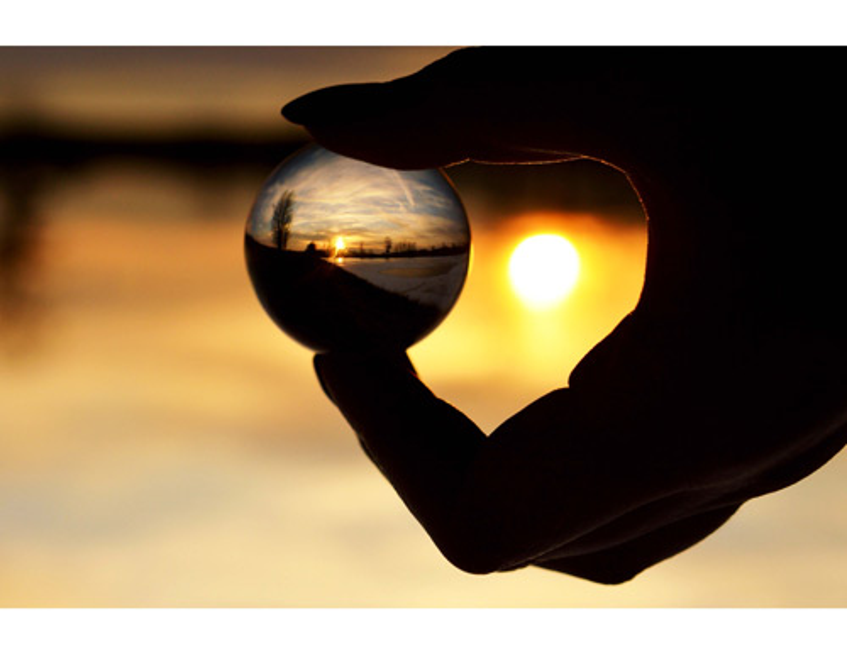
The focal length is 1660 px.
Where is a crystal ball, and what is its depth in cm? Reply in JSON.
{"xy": [356, 251], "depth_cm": 32.8}
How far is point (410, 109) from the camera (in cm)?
30.2
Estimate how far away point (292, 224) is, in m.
0.33
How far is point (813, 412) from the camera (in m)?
0.28
